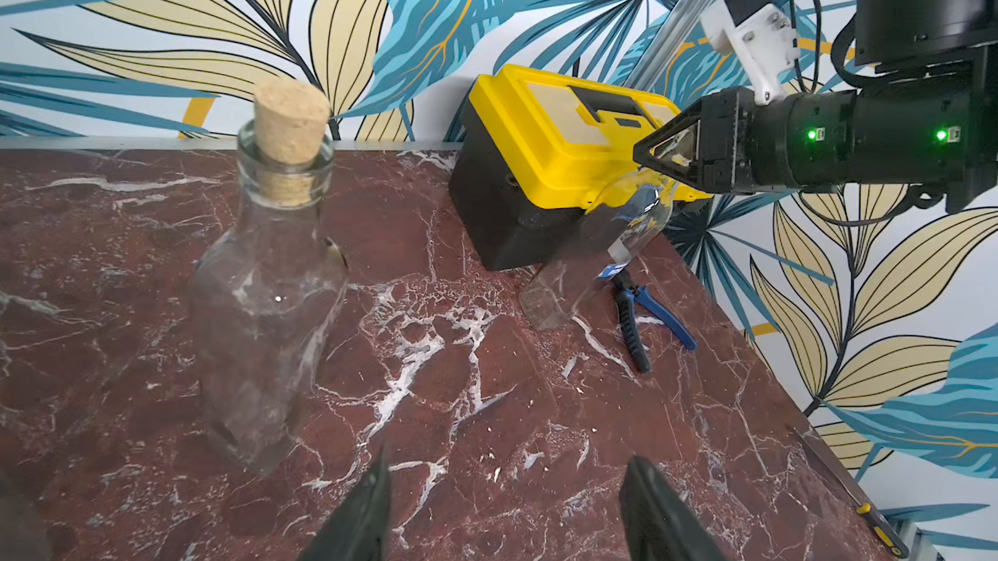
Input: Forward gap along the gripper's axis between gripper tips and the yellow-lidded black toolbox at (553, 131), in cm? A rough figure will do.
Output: 35
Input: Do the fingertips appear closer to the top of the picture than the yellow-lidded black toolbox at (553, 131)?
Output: No.
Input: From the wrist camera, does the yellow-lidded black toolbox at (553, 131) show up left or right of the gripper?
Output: right
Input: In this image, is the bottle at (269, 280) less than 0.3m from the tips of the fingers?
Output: Yes.
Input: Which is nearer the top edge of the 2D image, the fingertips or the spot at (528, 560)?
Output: The fingertips.
